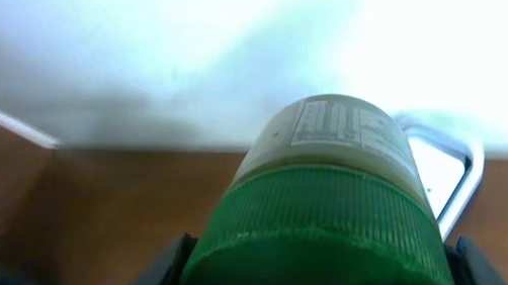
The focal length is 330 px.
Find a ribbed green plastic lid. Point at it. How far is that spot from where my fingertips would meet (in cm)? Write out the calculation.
Where the fingertips would meet: at (296, 256), depth ≈ 9.5 cm
Ribbed green plastic lid: at (319, 248), depth ≈ 6.3 cm
Ahead = object depth - fingertip depth = 6.3 - 9.5 = -3.2 cm
Right of the fingertips ≈ 0.4 cm
Down from the fingertips ≈ -1.4 cm
Distance = √(ahead² + right² + down²) = √((-3.2)² + 0.4² + (-1.4)²) = 3.5 cm
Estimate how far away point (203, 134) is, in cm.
55.6
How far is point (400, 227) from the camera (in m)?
0.068
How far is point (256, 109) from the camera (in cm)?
45.3
